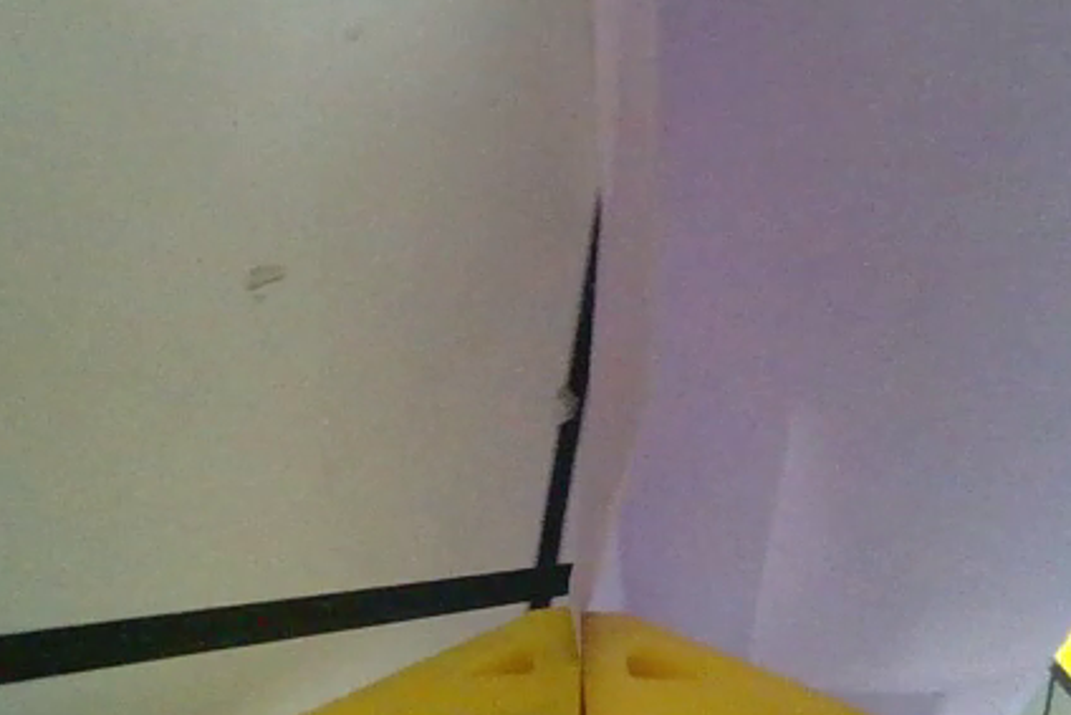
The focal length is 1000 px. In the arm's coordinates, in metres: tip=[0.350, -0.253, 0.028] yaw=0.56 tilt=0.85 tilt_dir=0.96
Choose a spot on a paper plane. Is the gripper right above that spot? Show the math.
Paper plane: at (943, 269)
Spot straight below the gripper: (445, 601)
Offset right in the picture ≈ 0.074 m
Offset up in the picture ≈ 0.030 m
Picture right, in the arm's axes = (cos(yaw), sin(yaw)) = (cos(0.56), sin(0.56)) = (0.847, 0.531)
Picture up, in the arm's axes = (-sin(yaw), cos(yaw)) = (-0.531, 0.847)
Move = offset right * picture right + offset up * picture up = 0.074 * (0.847, 0.531) + 0.030 * (-0.531, 0.847) = (0.047, 0.065) m
Target = tip + move = (0.350, -0.253) + (0.047, 0.065) = (0.397, -0.188) m
Length of the move = sqrt(0.047^2 + 0.065^2) = 0.080 m
Lined up (within 0.02 m)? 0.080 >= 0.02, so no
